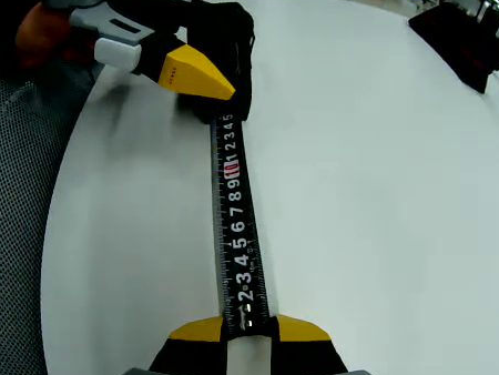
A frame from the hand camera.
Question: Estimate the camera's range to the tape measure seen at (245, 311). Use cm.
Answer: approx. 10.5 cm

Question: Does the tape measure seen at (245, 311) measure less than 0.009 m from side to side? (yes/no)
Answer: no

